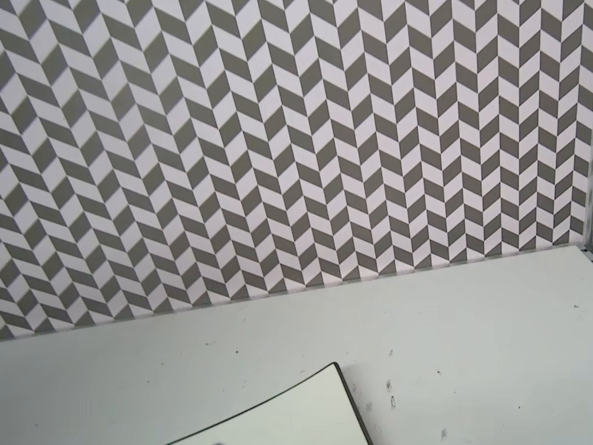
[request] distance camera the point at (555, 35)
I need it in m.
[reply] 0.381 metres
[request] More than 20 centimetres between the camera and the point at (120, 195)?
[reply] Yes
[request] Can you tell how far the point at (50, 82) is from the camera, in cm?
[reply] 47.9 centimetres
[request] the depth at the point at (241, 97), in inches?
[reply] 18.0 inches
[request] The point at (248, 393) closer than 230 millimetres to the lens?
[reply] No
